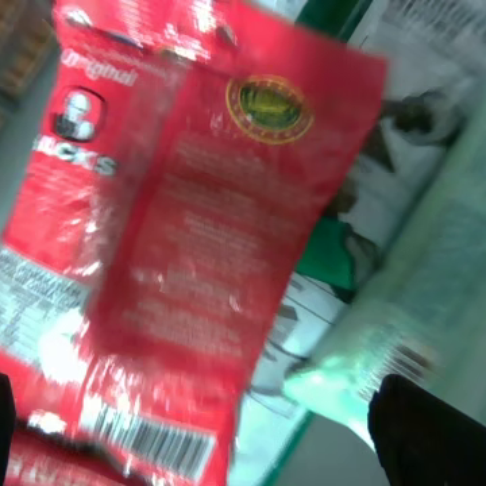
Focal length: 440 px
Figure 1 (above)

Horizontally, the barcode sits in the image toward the left.
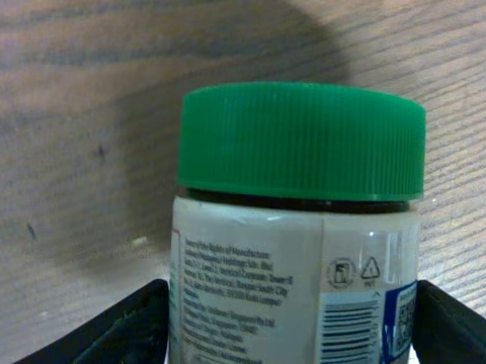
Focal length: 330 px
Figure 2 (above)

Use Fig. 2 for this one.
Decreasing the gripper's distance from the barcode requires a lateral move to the right.
